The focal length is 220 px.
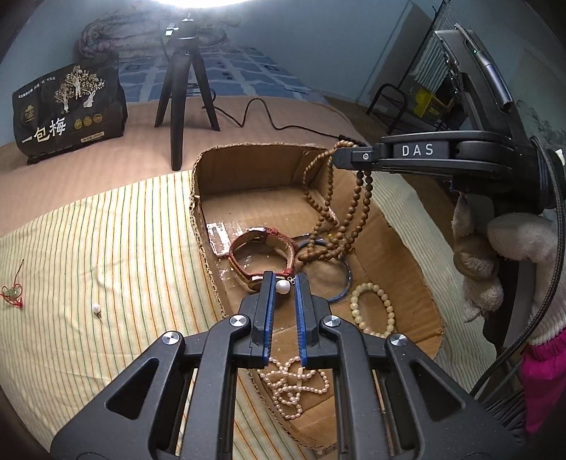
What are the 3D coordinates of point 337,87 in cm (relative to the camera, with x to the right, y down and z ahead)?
(47.5, -120.4, 161.9)

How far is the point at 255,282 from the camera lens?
16.9 cm

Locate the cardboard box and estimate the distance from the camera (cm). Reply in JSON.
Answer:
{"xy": [248, 166], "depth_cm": 22.9}

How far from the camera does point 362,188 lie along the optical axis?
0.229 meters

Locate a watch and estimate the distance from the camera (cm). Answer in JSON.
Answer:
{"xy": [264, 253], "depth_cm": 21.0}

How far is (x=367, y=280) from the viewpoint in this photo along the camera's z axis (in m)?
0.227

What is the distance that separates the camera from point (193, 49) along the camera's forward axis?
0.189 metres

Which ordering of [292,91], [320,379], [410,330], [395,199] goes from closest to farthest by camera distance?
[320,379] → [410,330] → [395,199] → [292,91]

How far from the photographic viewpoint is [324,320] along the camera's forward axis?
0.075m

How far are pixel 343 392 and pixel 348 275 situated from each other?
188mm

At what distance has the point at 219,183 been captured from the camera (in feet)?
0.741

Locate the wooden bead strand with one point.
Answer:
(352, 210)

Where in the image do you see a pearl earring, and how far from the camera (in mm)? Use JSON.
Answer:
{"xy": [282, 286], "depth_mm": 174}

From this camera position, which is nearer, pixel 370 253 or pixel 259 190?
pixel 370 253

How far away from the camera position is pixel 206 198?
0.226 metres

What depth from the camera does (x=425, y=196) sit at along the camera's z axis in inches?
43.46

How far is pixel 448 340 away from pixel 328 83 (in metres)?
1.930

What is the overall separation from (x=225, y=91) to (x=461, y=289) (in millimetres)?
676

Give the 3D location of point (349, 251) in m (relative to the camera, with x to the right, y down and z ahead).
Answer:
(0.076, 0.033, 0.244)

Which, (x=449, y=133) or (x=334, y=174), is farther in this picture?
(x=334, y=174)

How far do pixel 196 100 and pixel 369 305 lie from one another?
474 millimetres
